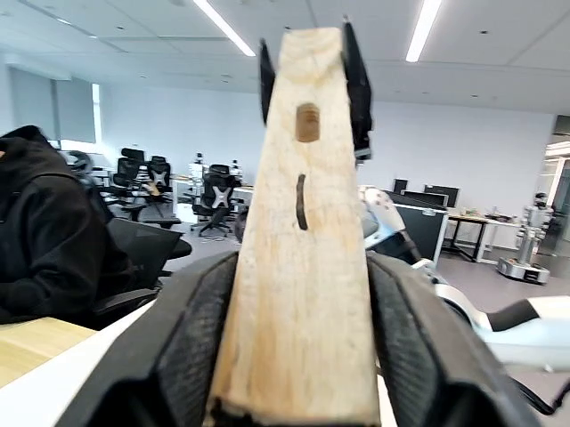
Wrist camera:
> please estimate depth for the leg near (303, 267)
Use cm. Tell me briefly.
8.5 centimeters or so.
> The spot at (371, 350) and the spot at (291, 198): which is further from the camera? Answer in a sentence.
That's the spot at (291, 198).
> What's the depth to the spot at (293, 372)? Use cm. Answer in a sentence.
The camera is 7.2 centimeters from the spot at (293, 372).
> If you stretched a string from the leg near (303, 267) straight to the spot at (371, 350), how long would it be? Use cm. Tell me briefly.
Roughly 3.0 centimeters in a straight line.
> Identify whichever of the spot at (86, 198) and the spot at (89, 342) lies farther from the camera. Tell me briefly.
Farther: the spot at (86, 198)
